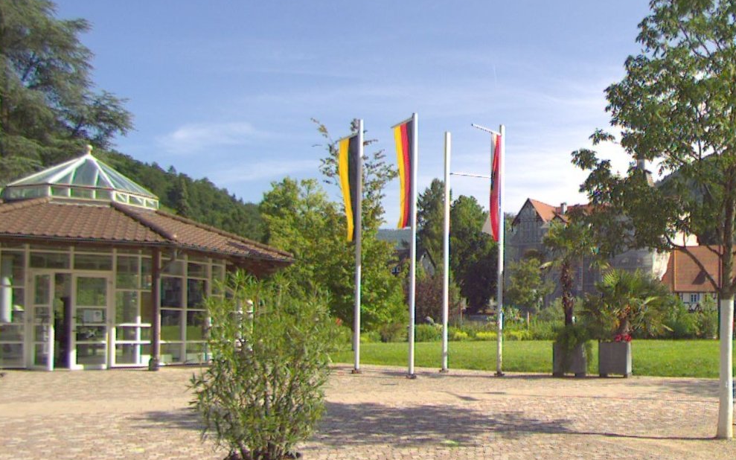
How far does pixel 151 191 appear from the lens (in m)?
25.6

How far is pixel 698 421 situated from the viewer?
1034 cm

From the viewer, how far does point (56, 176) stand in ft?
78.9

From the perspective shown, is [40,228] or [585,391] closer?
[585,391]

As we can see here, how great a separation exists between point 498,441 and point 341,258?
22.0 metres

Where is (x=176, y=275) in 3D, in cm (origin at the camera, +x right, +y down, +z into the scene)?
(-556, 139, 2345)

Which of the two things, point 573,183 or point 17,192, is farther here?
point 17,192

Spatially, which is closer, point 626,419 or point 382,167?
point 626,419

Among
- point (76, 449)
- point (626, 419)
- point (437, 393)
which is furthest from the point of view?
point (437, 393)

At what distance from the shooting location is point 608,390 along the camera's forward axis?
46.1 ft

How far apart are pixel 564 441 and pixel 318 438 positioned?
310 centimetres

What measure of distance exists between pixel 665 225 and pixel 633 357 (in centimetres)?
1137

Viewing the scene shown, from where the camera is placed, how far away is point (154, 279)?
2241 centimetres

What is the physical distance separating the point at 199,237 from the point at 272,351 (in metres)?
16.3

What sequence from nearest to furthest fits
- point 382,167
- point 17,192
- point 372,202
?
point 17,192 < point 372,202 < point 382,167

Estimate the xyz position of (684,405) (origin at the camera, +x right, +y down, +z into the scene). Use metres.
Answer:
(5.47, 2.90, 11.81)

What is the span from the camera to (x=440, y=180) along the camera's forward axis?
22764 mm

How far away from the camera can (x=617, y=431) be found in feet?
31.2

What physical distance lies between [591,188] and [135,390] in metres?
9.37

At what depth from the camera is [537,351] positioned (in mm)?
23234

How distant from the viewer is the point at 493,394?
1354 cm

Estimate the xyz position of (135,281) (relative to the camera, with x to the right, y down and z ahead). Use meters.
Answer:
(-6.33, 1.46, 22.18)

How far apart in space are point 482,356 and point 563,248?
545cm
